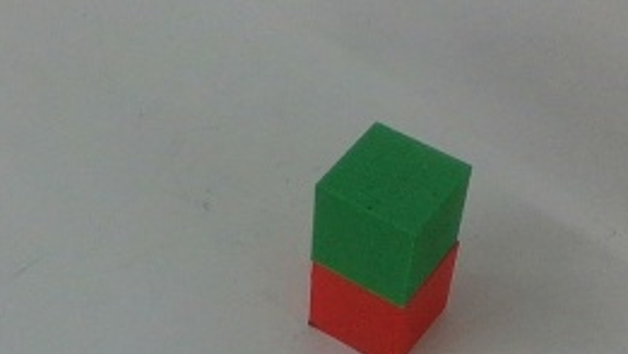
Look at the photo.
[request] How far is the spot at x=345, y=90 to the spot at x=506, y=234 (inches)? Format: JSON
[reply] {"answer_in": 5.5}
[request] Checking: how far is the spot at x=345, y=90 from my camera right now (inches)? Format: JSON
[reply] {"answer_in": 26.1}
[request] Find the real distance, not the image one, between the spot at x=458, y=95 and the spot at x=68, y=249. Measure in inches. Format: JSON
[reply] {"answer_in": 10.0}
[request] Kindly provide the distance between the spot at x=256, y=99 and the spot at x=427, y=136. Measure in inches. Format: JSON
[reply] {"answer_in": 4.0}
